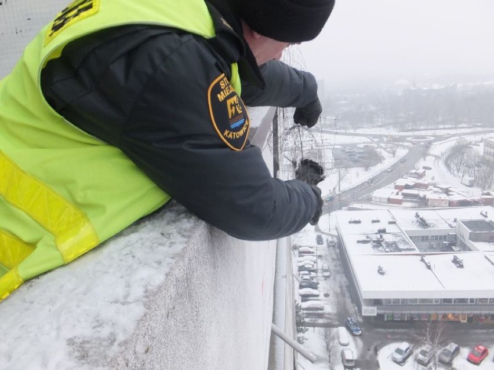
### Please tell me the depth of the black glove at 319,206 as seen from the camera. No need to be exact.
120 centimeters.

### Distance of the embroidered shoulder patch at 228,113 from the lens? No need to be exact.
97 centimeters.

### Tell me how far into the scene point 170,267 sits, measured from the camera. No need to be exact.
94 centimeters.

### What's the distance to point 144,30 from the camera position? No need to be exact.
93 centimeters.

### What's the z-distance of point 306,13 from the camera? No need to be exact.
103 centimeters.

